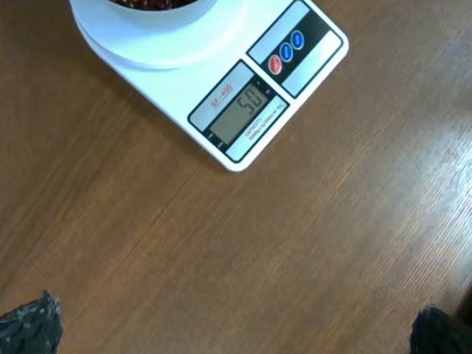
[request] For the scale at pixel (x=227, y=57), what's the left/right correction for the gripper? Answer in millimeters. Roughly is fine.
[reply] Left by 12 millimeters.
[request] Do the fingers need to come up or go down in the wrist cam's view to aim at the scale?
[reply] Up.
[request] How far ahead of the fingertips is the scale, measured along the gripper's pointing direction? Answer in millimeters. Roughly is fine.
[reply] 253 millimeters.
